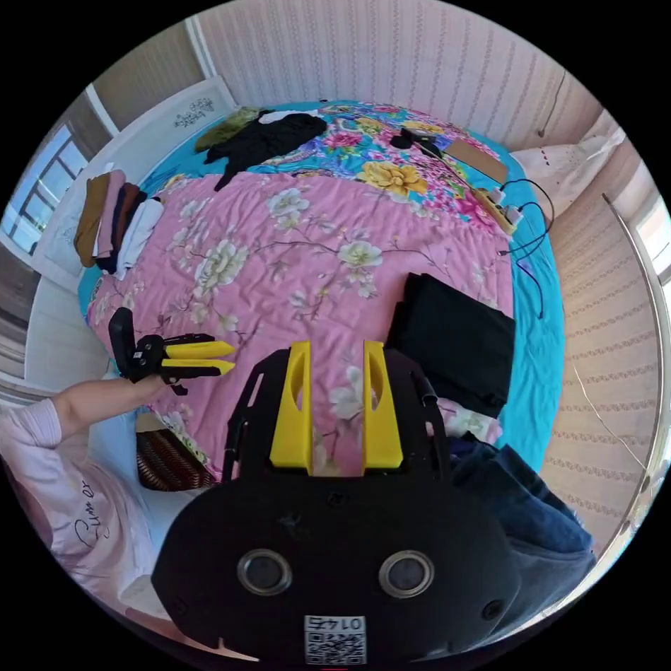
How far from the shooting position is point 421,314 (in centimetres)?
34.4

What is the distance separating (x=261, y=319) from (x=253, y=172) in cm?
59.1

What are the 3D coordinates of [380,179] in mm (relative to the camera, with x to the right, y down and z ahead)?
(135, -479, 497)

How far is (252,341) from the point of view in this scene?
387mm

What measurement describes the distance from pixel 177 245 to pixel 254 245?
32.0 centimetres

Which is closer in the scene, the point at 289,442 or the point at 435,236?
the point at 289,442

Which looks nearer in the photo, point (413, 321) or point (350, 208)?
point (413, 321)

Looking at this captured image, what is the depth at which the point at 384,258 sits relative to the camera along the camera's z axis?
0.416m

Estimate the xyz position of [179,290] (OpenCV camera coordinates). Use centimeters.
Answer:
(-43.6, -12.7, 44.9)

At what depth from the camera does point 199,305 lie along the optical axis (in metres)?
0.427

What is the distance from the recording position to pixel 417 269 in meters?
0.405

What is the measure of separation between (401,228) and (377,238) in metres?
0.076

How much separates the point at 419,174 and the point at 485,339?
1.886ft

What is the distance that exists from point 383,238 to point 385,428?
18.00 inches

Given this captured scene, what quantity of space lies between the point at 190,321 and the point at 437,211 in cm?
72.5

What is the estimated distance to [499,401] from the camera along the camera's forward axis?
289 millimetres

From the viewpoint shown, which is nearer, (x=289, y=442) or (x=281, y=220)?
(x=289, y=442)

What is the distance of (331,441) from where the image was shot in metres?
0.333

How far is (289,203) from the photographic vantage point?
0.467 m

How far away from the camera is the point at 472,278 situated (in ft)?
1.309

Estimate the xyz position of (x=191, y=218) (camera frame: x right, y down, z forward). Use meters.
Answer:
(-0.492, -0.405, 0.510)

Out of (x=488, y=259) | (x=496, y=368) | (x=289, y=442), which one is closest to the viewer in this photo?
(x=289, y=442)

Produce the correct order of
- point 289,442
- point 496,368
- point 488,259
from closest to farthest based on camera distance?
point 289,442
point 496,368
point 488,259
